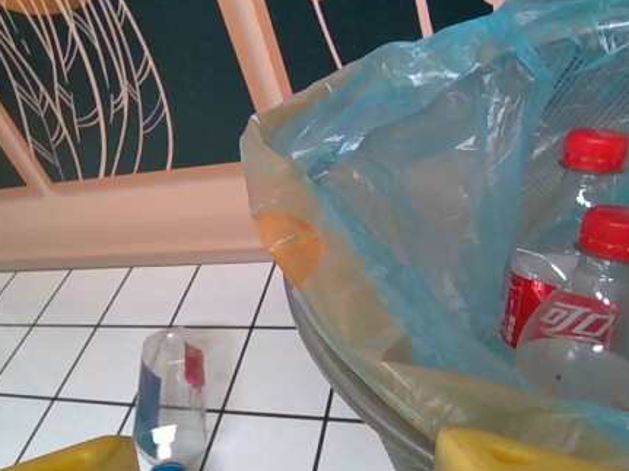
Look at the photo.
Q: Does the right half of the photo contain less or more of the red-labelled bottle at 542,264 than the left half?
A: more
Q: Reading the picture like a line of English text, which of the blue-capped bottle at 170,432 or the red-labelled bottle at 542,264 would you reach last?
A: the red-labelled bottle
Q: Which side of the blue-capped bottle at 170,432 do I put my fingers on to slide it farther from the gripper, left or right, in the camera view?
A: right
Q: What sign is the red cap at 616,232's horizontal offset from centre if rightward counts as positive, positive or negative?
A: positive
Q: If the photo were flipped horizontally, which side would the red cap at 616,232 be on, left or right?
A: left
